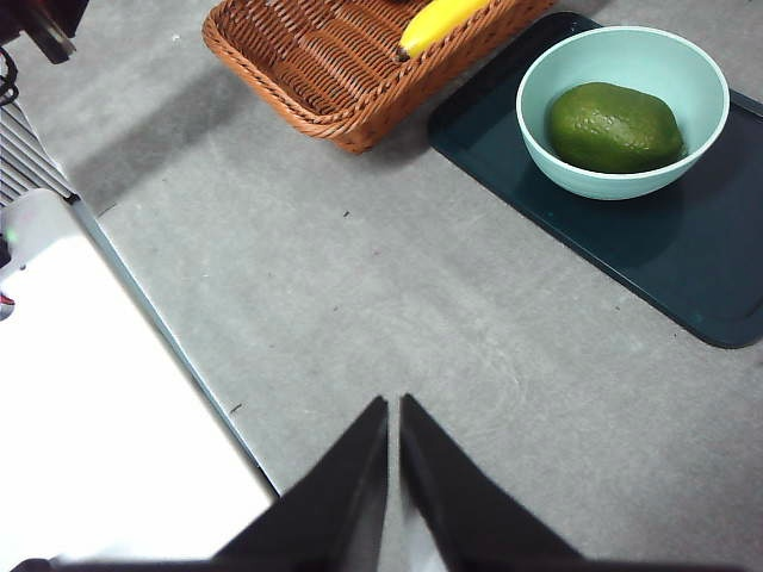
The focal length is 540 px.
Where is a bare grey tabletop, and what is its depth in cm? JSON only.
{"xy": [394, 299], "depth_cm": 36.3}
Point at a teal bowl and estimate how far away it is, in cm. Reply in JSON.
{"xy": [562, 64], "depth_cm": 35.9}
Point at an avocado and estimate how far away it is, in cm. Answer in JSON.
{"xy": [615, 126], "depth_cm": 32.6}
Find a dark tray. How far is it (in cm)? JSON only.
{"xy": [668, 262], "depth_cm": 33.1}
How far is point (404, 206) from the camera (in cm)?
39.5
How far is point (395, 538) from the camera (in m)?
0.299
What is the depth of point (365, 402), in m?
0.336
